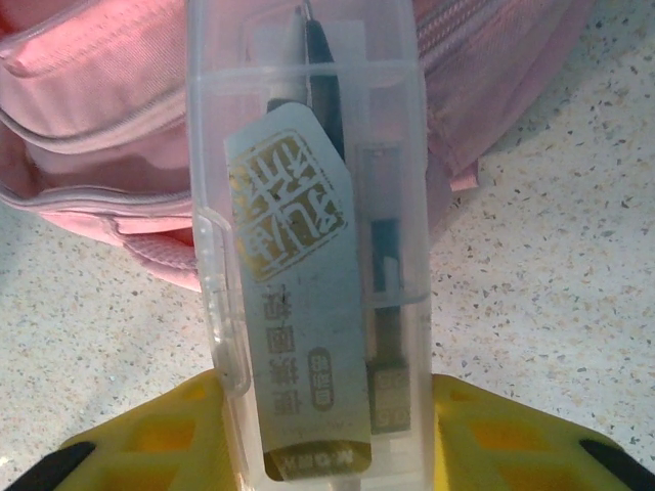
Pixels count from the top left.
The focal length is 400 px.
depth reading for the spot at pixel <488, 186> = 176 mm.
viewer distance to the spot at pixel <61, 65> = 151 mm.
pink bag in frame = True.
